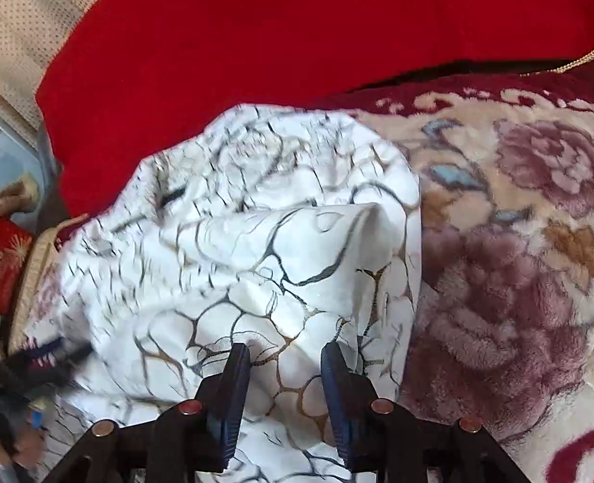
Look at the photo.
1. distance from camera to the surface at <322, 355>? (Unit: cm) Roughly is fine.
~11 cm
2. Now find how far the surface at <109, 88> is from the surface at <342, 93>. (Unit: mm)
~551 mm
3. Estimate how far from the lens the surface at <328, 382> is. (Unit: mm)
~93 mm
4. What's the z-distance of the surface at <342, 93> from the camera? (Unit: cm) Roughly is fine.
~38 cm
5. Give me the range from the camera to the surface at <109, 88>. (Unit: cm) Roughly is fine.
~53 cm
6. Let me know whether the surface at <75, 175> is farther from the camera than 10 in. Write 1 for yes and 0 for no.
1
